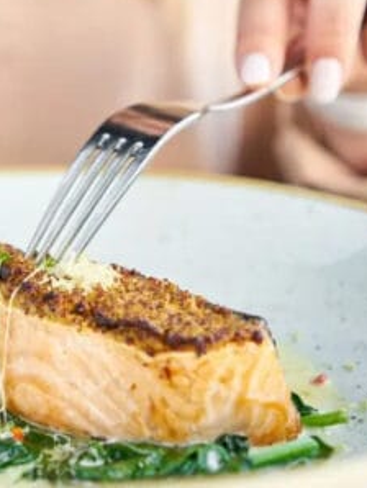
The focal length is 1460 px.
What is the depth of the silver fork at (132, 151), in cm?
44.4
